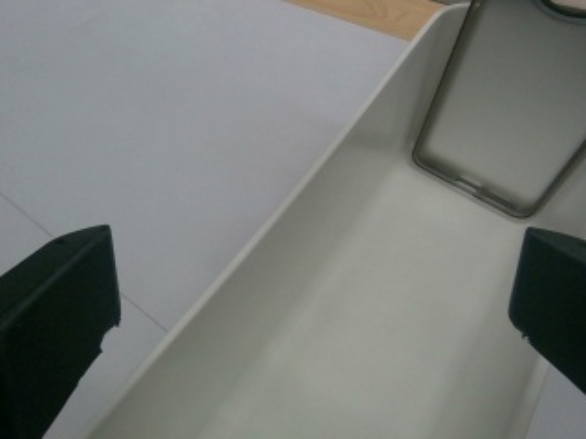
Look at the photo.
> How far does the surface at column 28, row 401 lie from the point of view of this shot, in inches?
2.3 in
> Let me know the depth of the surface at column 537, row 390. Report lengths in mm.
97 mm
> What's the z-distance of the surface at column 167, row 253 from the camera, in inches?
9.7 in
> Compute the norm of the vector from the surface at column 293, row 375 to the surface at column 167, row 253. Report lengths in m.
0.109 m
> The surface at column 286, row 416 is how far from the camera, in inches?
7.6 in
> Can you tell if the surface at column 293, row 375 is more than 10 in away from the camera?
nope
